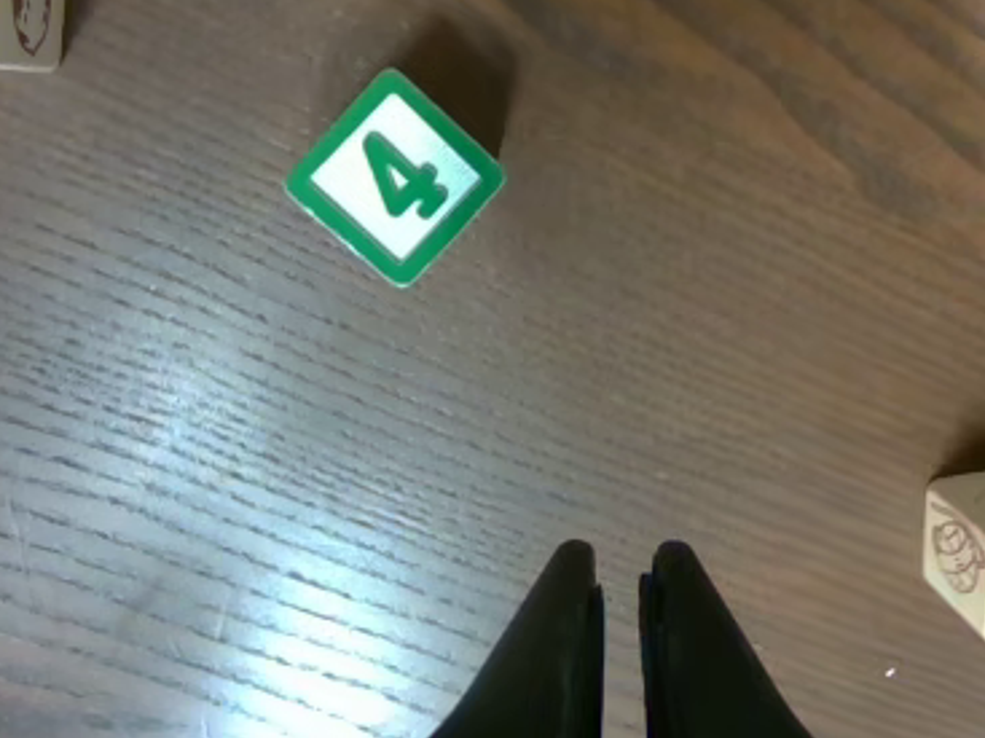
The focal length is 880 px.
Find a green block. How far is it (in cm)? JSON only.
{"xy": [398, 178], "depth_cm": 16.1}
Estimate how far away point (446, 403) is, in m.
0.202
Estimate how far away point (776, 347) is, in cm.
21.6
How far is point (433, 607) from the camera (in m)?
0.212
